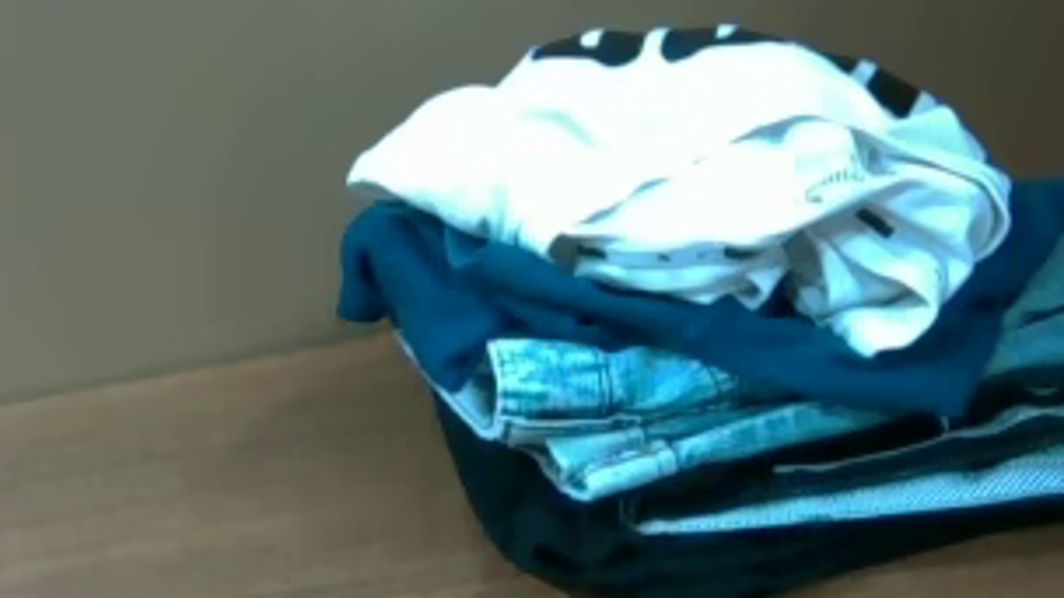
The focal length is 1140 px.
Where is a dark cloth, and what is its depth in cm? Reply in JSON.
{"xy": [677, 578], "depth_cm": 38.6}
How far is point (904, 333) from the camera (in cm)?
38.4
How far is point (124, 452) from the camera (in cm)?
56.2
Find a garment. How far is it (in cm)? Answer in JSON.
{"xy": [694, 162], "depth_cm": 40.4}
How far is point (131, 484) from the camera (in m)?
0.53
